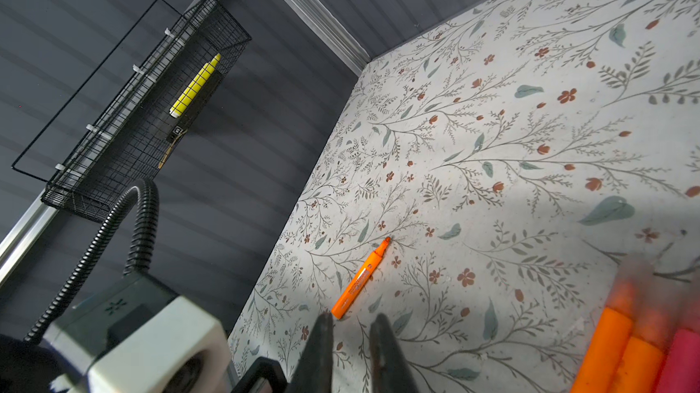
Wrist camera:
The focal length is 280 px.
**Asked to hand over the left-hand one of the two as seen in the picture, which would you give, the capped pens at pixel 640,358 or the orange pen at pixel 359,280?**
the orange pen

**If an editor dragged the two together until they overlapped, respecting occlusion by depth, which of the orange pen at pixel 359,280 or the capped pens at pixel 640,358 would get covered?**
the orange pen

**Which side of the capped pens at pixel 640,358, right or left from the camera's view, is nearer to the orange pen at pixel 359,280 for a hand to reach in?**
left

